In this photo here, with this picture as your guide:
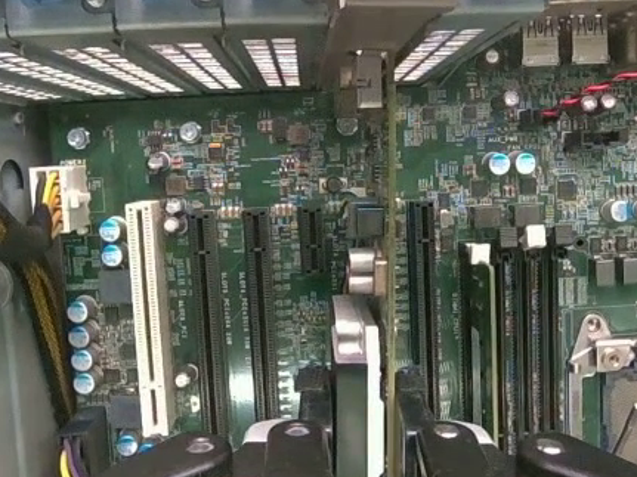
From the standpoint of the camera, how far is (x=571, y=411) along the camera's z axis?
0.231 meters

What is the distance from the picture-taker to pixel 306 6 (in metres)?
0.107

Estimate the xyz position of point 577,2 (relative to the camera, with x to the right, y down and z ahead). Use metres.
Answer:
(0.082, -0.075, 0.178)

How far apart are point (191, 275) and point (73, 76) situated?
9.0 cm

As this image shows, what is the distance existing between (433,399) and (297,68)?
13.7 cm

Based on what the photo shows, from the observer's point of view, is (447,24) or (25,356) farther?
(25,356)

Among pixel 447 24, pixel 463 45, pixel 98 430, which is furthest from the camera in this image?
pixel 98 430

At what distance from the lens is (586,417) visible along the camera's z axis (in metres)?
0.232

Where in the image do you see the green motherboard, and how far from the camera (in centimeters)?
(254, 158), 21.8 centimeters

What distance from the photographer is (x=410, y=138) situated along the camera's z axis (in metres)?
0.218

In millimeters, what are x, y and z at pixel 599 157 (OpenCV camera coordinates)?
(108, -31, 220)

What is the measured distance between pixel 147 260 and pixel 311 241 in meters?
0.059

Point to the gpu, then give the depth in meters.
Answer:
[358,417], 0.144 meters

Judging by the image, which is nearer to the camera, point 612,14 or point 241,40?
point 241,40

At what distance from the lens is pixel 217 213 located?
0.220 metres

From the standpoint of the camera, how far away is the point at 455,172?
219mm

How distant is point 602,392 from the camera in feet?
0.752

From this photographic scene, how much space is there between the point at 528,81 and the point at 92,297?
18.4 cm

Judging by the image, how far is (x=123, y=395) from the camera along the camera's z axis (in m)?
0.226
